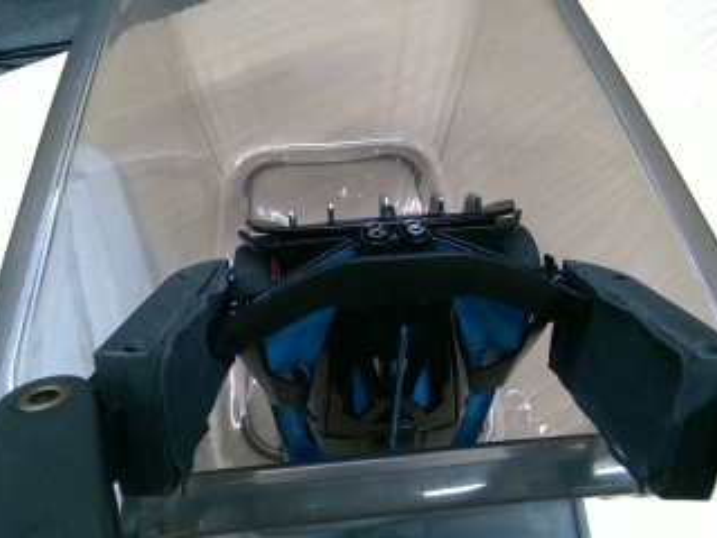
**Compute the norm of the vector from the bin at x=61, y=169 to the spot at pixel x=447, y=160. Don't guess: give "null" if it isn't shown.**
approx. 21.5 centimetres

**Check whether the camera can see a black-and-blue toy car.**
yes

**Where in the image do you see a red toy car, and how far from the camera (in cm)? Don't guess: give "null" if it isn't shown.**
null

